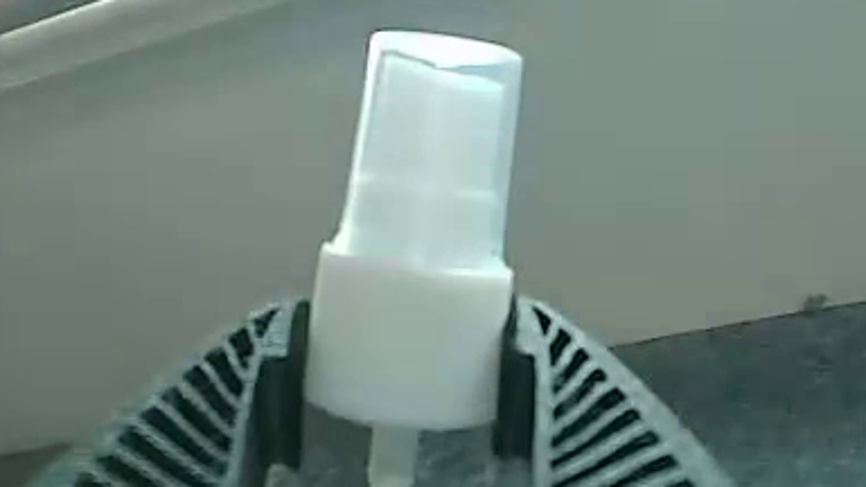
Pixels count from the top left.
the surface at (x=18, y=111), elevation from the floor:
21.8 centimeters
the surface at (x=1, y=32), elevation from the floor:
26.5 centimeters
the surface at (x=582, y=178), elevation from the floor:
9.5 centimeters
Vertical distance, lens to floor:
30.0 centimeters
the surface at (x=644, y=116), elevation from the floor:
12.0 centimeters
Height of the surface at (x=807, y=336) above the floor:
0.0 centimeters
